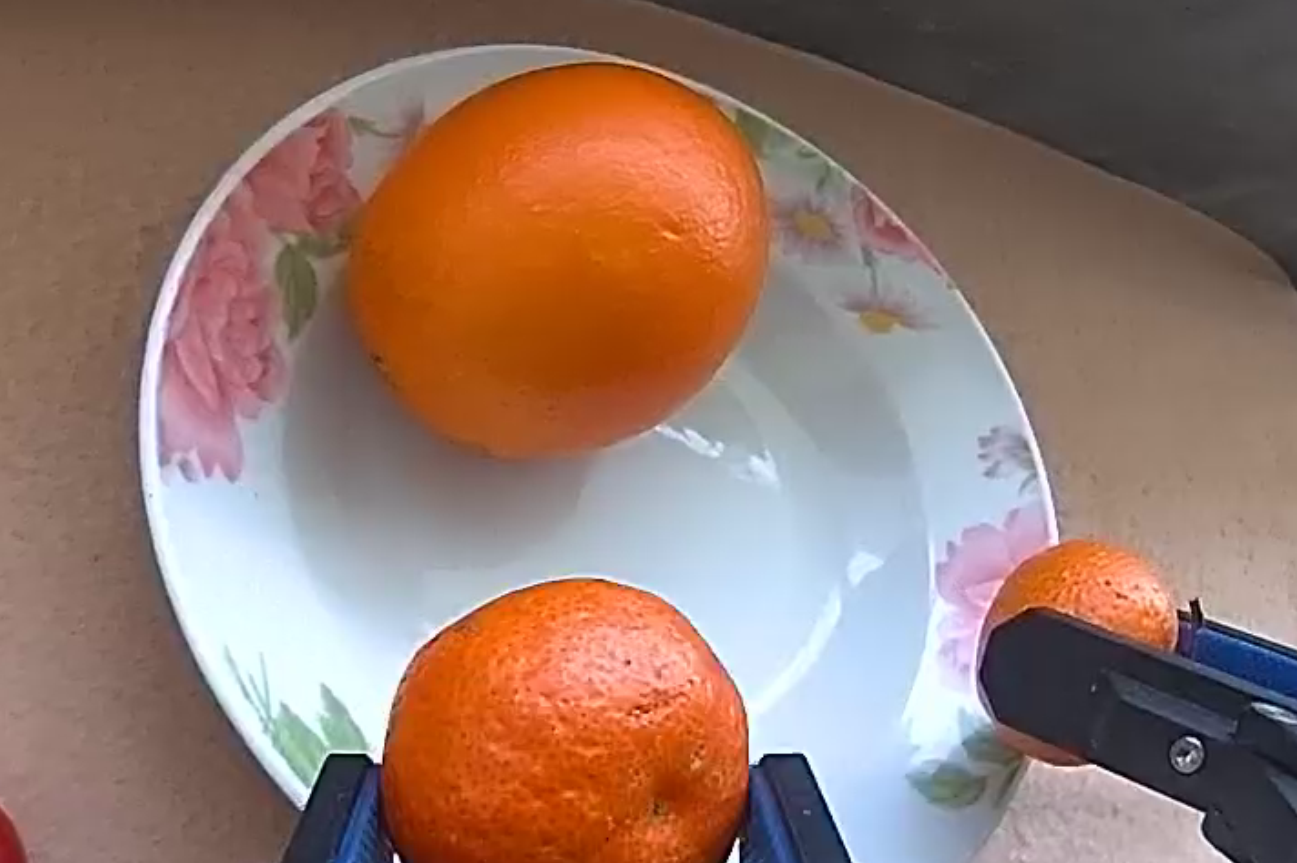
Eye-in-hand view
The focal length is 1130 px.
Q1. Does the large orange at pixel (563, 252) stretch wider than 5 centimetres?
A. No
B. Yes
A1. B. Yes

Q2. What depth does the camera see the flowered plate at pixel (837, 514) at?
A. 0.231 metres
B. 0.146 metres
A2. A. 0.231 metres

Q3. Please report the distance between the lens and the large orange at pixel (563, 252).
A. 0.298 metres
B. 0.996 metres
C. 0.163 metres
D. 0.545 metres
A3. C. 0.163 metres

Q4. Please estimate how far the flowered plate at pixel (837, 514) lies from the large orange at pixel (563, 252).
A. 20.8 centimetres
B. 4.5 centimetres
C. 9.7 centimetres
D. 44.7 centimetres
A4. C. 9.7 centimetres

